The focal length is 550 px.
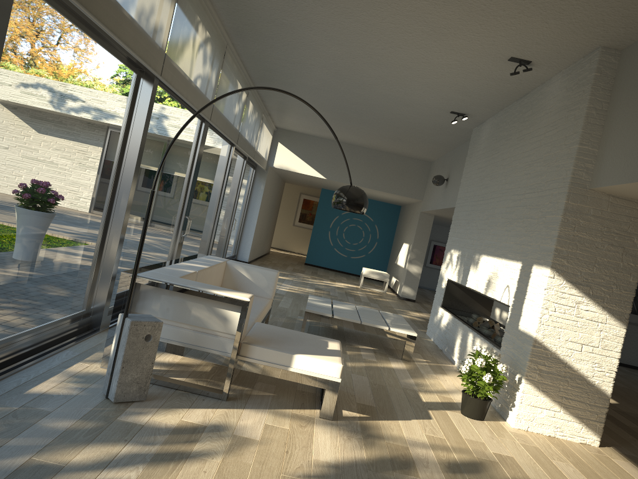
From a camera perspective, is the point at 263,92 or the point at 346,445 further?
the point at 263,92

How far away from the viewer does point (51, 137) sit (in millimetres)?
3290

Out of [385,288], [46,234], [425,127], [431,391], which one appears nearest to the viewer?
[46,234]

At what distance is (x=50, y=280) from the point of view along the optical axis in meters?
3.69

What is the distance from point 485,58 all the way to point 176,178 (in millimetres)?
3243

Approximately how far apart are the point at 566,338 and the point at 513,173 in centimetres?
199

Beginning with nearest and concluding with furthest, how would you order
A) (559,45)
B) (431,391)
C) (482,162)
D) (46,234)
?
(46,234) → (559,45) → (431,391) → (482,162)

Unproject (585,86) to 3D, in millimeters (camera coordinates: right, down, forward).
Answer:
(2117, -1156, 4380)

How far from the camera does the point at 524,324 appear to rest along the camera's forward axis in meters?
4.53

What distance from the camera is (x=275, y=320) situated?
651 cm

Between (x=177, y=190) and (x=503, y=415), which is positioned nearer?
(x=503, y=415)

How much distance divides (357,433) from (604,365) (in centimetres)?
217

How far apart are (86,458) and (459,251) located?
562 centimetres

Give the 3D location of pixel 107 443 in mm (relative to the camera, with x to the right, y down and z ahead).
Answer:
(-998, 993, 2607)

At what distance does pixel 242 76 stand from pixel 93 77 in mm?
4039

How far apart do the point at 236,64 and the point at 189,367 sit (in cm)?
428

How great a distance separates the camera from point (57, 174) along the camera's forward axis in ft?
11.4

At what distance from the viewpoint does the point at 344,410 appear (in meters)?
3.84

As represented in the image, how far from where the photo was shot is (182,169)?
5864 mm

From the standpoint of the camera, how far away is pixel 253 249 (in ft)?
41.5

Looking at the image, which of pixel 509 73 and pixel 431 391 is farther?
pixel 509 73

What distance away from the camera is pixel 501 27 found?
436cm

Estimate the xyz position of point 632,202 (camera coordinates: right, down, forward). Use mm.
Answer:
(2437, -233, 4292)
